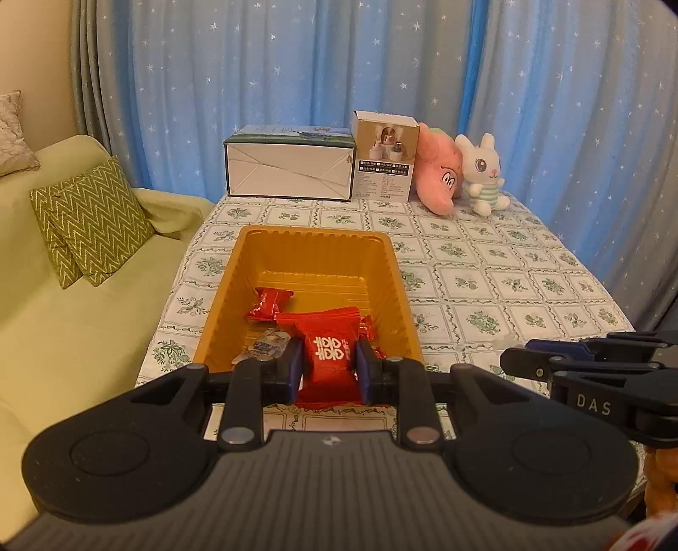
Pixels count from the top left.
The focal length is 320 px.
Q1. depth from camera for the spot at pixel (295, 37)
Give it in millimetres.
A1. 756 millimetres

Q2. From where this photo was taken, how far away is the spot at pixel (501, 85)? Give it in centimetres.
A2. 67.1 centimetres

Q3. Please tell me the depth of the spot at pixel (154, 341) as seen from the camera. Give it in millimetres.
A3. 341 millimetres

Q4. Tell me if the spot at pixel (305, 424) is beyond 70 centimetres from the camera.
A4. no

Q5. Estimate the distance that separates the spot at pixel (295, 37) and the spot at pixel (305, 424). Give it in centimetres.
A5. 96.8 centimetres

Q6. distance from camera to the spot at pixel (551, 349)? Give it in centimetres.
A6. 17.3 centimetres

